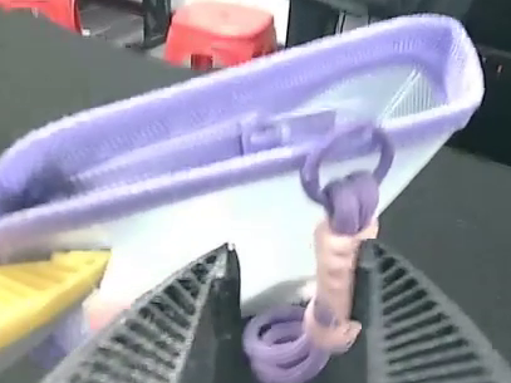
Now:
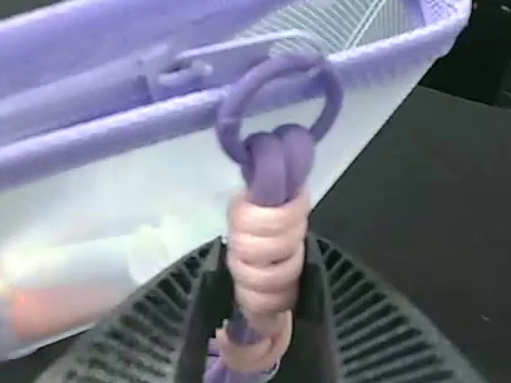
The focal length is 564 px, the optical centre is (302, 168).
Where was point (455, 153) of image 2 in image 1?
[478, 210]
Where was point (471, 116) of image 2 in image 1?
[494, 175]
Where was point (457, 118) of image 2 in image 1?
[481, 177]
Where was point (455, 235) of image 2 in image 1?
[477, 286]
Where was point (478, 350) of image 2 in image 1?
out of view
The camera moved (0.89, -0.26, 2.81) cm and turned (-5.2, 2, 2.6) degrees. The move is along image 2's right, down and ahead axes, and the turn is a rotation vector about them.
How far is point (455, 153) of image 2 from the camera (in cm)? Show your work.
In image 1: (478, 210)
Lens distortion: small
Without the rotation = (478, 210) rotated by (5.2, -2, -2.6) degrees = (457, 151)
Shift in x = 457 − 455 = 2 px, too small to triangulate
Estimated depth ≈ 35.7 cm
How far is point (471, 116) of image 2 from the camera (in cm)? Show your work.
In image 1: (494, 175)
Lens distortion: small
Without the rotation = (494, 175) rotated by (5.2, -2, -2.6) degrees = (472, 116)
Shift in x = 472 − 471 = 1 px, too small to triangulate
Estimated depth ≈ 39.0 cm
